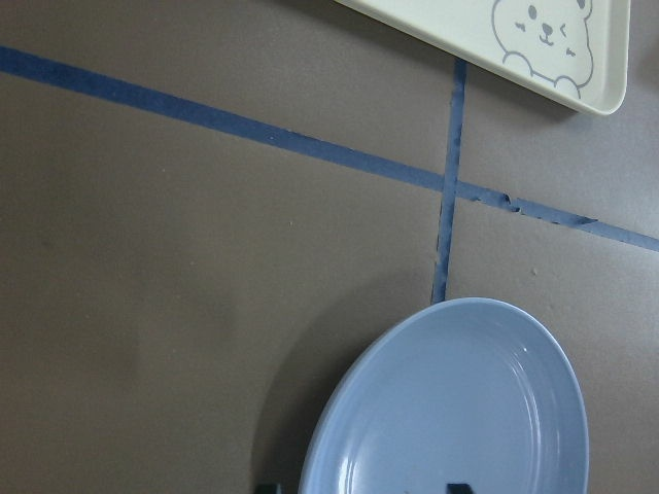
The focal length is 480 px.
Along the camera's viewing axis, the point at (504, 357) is 28.9 centimetres out.
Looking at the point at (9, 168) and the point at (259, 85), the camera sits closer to the point at (9, 168).
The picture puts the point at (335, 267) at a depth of 24.3 centimetres.
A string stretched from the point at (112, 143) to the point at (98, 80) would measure 2.6 centimetres.
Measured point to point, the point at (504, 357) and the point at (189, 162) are 21.1 centimetres apart.
